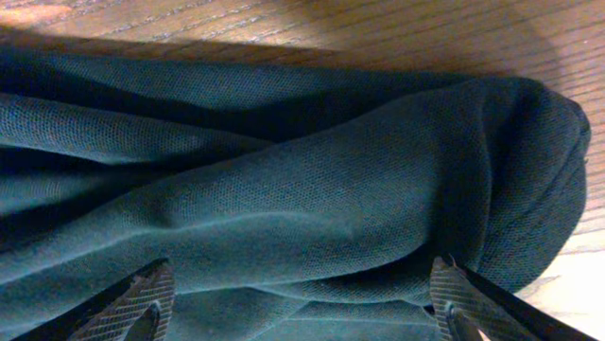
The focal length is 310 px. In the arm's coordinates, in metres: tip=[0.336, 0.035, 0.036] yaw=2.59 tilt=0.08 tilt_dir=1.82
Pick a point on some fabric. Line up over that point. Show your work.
Fabric: at (295, 178)
Where the gripper would land: (295, 228)
Offset right in the picture ≈ 0.000 m
Offset up in the picture ≈ 0.026 m
Picture right, in the arm's axes = (cos(yaw), sin(yaw)) = (cos(2.59), sin(2.59)) = (-0.852, 0.524)
Picture up, in the arm's axes = (-sin(yaw), cos(yaw)) = (-0.524, -0.852)
Move = offset right × picture right + offset up × picture up = 0.000 × (-0.852, 0.524) + 0.026 × (-0.524, -0.852) = (-0.014, -0.022) m
New position = tip + move = (0.336, 0.035) + (-0.014, -0.022) = (0.322, 0.013) m
Length of the move = √((-0.014)² + (-0.022)²) = 0.026 m
Lined up before moving (within 0.02 m)? 0.026 ≥ 0.02, so no
